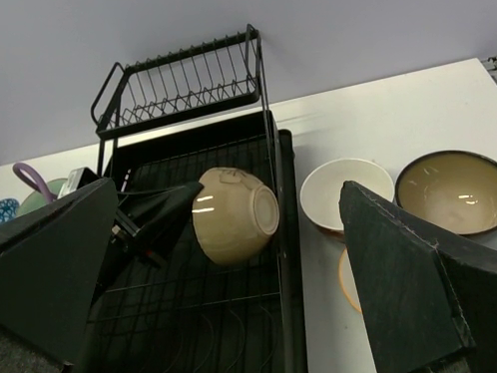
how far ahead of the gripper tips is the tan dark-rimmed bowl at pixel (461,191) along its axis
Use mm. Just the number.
173
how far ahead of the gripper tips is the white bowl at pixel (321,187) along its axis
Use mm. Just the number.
210
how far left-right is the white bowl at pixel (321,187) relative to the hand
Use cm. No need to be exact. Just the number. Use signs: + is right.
+11
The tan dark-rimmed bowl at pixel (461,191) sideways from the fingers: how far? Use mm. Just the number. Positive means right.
+270
